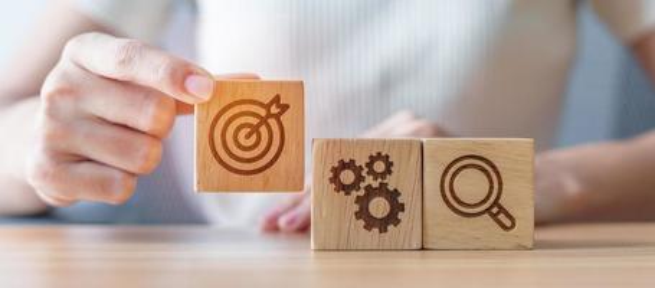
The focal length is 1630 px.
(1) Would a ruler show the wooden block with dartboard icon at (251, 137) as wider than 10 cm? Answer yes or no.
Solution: No.
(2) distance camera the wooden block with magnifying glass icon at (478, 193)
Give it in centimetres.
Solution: 65.5
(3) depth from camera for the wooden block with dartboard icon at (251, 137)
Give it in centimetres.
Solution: 67.1
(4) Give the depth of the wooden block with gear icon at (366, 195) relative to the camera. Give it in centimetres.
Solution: 65.1
